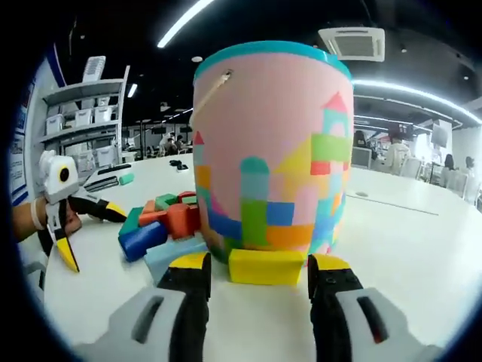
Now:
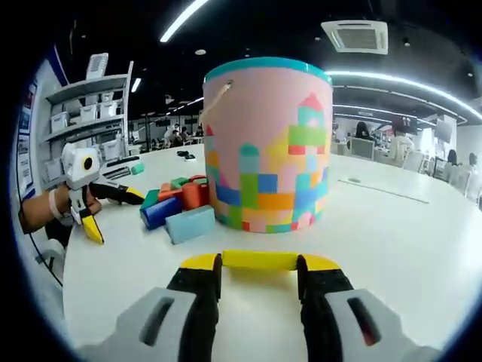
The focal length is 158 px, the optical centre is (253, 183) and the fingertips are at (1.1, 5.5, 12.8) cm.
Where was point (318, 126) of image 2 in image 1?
[342, 133]
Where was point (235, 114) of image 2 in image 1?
[237, 114]
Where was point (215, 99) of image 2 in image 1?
[208, 93]
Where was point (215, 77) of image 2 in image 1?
[210, 66]
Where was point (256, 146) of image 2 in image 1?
[265, 161]
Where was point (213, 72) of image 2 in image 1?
[207, 60]
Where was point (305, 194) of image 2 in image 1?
[324, 223]
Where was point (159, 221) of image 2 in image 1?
[139, 253]
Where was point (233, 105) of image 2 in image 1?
[232, 103]
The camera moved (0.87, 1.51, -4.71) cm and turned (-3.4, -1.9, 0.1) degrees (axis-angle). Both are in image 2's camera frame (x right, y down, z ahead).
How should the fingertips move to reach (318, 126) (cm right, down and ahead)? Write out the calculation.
Same point in image 1: (342, 133)
Lens distortion: too large to triangulate
Depth by eye ≈ 15.5 cm
Right of the camera ≈ 7.1 cm
Down from the camera ≈ -6.3 cm
Offset = (right, down, depth) - fingertips = (7.1, -6.3, 15.5) - (1.1, 5.5, 12.8) = (6.0, -11.8, 2.7) cm
Would the fingertips close on that exact spot? no
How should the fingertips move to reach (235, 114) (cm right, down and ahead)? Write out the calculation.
Same point in image 1: (237, 114)
Lens distortion: too large to triangulate
Depth by eye ≈ 14.7 cm
Right of the camera ≈ -1.8 cm
Down from the camera ≈ -7.0 cm
Offset = (right, down, depth) - fingertips = (-1.8, -7.0, 14.7) - (1.1, 5.5, 12.8) = (-2.9, -12.5, 1.9) cm
Would the fingertips close on that exact spot? no
